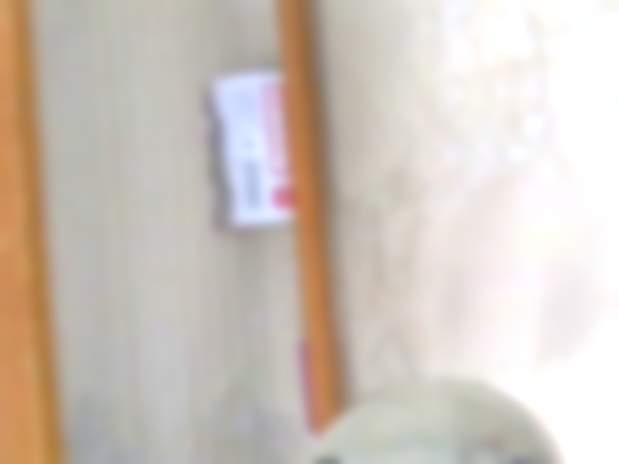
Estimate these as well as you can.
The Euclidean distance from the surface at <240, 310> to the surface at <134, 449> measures 91 millimeters.
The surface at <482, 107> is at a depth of 390 millimeters.
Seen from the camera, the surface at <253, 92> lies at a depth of 411 millimeters.
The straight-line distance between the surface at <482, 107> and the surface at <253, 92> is 105 millimeters.
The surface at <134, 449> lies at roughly 438 millimeters from the camera.
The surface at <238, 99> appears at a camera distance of 413 millimeters.
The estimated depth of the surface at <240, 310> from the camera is 424 millimeters.
